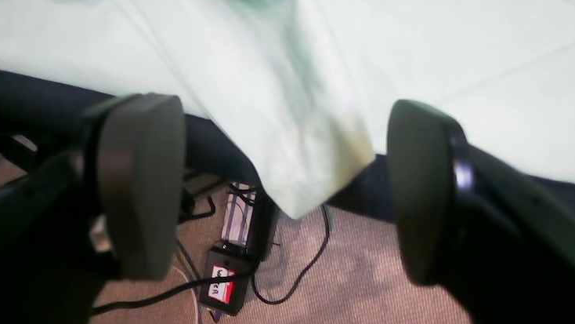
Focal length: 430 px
Give me the range from the camera to pixel 233,296.
[A] 997 millimeters
[B] 1543 millimeters
-> [A]
depth of pixel 182,20
[A] 1241 millimeters
[B] 651 millimeters
[C] 179 millimeters
[D] 342 millimeters
-> [C]
Give me the range from the camera to pixel 147,300.
[A] 2257 millimeters
[B] 1063 millimeters
[C] 501 millimeters
[D] 4789 millimeters
-> [B]
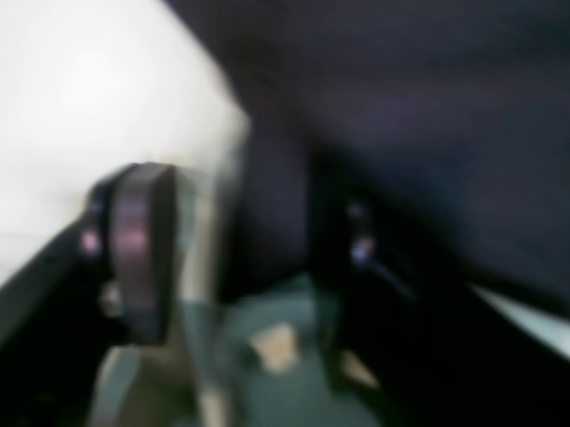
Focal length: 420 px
Give me the range from the camera to pixel 524,68.
[A] 229 millimeters
[B] 108 millimeters
[C] 1041 millimeters
[D] 488 millimeters
-> [B]
depth of pixel 432,91
[A] 280 millimeters
[B] 176 millimeters
[C] 111 millimeters
-> [C]
Give me the range from the camera to pixel 357,47.
[A] 58 millimeters
[B] 16 millimeters
[C] 30 millimeters
[D] 111 millimeters
-> [D]
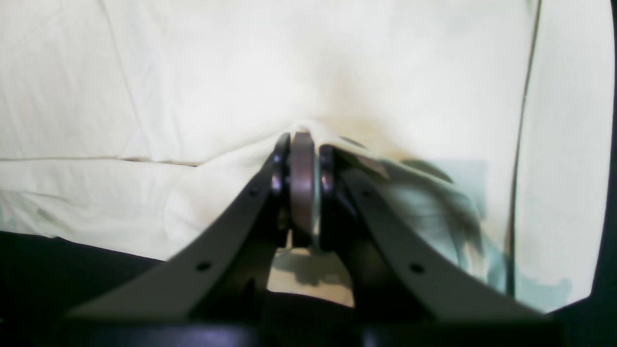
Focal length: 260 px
Give me the range from the camera to pixel 430,188.
[A] 902 millimeters
[B] 259 millimeters
[C] 138 millimeters
[D] 483 millimeters
-> [C]
depth of pixel 272,187
[A] 294 millimeters
[B] 162 millimeters
[C] 89 millimeters
-> [C]
Give me the range from the camera to pixel 59,184.
[A] 100 millimeters
[B] 164 millimeters
[C] 270 millimeters
-> [C]
